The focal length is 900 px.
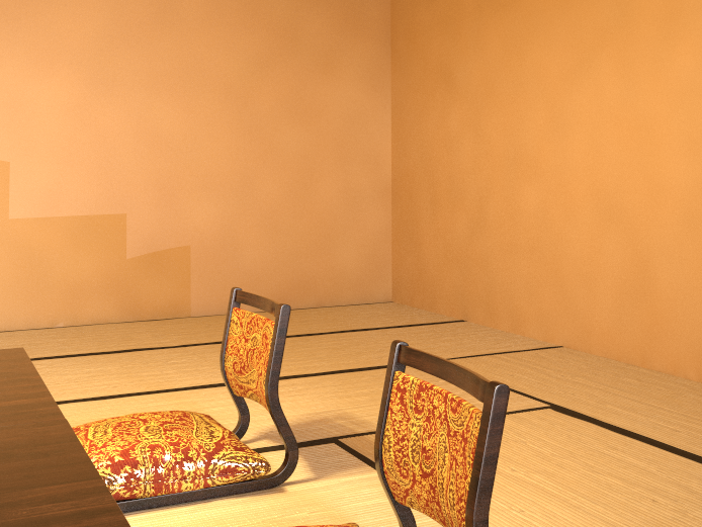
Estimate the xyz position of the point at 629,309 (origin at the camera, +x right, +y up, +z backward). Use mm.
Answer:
(1349, -220, -4349)

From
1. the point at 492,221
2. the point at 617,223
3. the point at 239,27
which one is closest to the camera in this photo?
the point at 617,223

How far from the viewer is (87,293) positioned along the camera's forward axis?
5627mm

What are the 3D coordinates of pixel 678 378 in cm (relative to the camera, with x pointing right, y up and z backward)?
(147, -52, -405)

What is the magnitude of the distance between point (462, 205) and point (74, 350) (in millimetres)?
2479

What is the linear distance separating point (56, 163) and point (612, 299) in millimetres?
3363

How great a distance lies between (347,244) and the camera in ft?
20.9

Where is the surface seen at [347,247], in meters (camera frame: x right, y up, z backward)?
(-0.03, 0.12, -6.38)

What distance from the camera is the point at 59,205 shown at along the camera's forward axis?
5509mm

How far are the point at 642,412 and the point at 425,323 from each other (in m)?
2.23

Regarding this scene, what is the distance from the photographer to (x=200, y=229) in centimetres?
591

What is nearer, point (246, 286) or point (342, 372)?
point (342, 372)

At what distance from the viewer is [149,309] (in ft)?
19.0

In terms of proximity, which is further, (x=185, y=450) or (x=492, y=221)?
(x=492, y=221)

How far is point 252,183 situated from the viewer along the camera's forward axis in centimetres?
603

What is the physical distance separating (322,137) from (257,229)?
2.60 ft

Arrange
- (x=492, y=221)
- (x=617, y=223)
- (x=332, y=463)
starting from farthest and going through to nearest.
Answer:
(x=492, y=221) → (x=617, y=223) → (x=332, y=463)

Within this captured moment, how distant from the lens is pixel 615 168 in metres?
4.38

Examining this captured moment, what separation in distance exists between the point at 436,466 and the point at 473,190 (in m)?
3.82

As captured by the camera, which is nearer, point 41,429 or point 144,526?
point 41,429

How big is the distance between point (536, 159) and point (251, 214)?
204 centimetres

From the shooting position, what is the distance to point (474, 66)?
17.8 ft

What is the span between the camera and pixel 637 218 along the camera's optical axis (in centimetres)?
427
